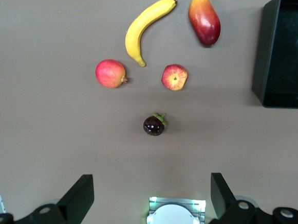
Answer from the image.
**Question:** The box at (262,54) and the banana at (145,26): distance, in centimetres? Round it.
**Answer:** Approximately 29 centimetres.

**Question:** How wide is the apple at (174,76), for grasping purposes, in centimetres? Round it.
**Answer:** Approximately 6 centimetres.

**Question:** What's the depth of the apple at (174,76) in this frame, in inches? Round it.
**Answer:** Approximately 20 inches.

